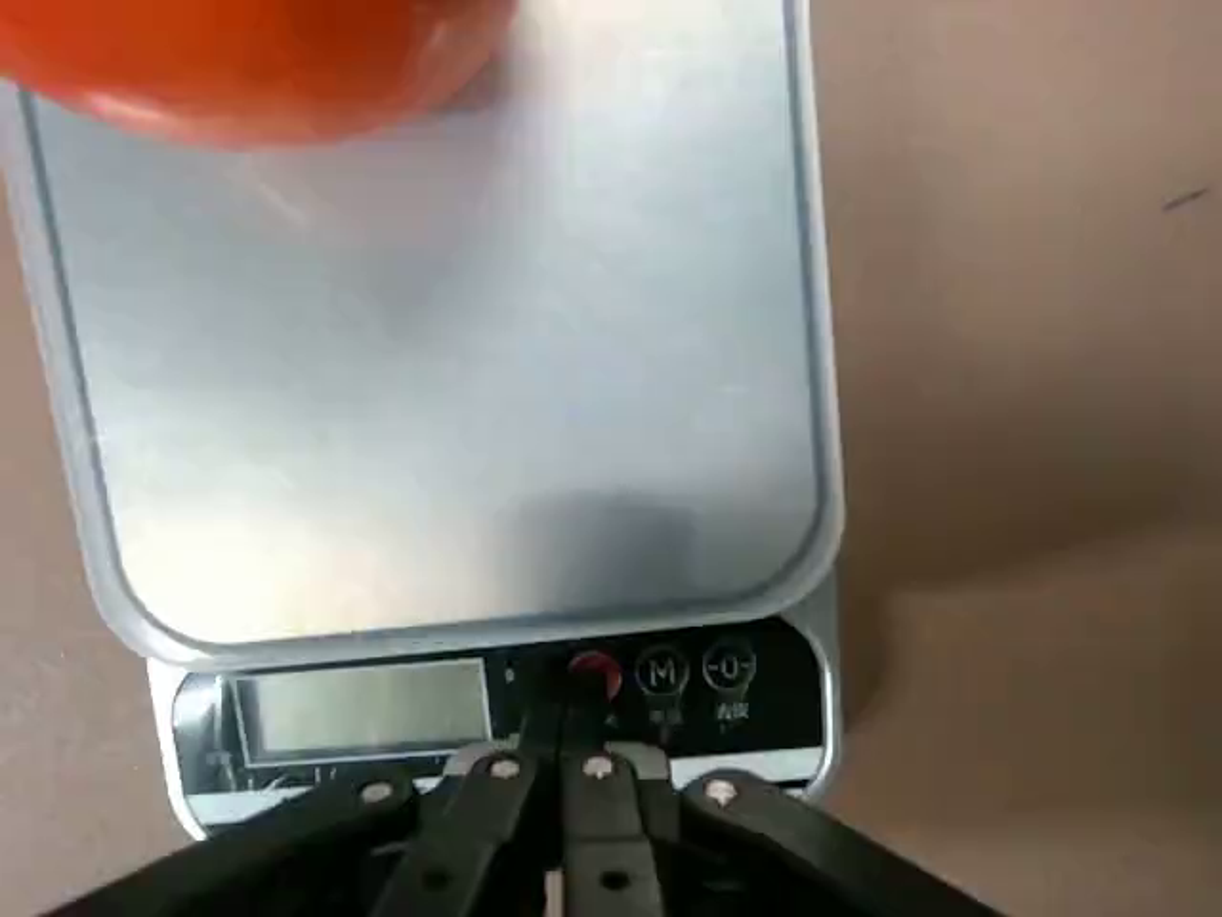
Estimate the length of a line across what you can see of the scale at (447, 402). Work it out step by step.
Real size ≈ 14.3 cm
Edge pixels: (61, 439), (832, 386)
Size in pixels = √((832 - 61)² + (439 - 386)²) = 773 px
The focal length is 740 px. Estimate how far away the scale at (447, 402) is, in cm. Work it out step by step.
Depth = focal length × real size / size in pixels = 740 × 14.3 / 773 = 13.7 cm
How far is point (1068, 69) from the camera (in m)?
0.165
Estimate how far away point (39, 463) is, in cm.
17.1
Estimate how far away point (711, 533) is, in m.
0.140
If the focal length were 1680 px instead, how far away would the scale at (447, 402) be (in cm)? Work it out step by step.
Depth = focal length × real size / size in pixels = 1680 × 14.3 / 773 = 31.1 cm
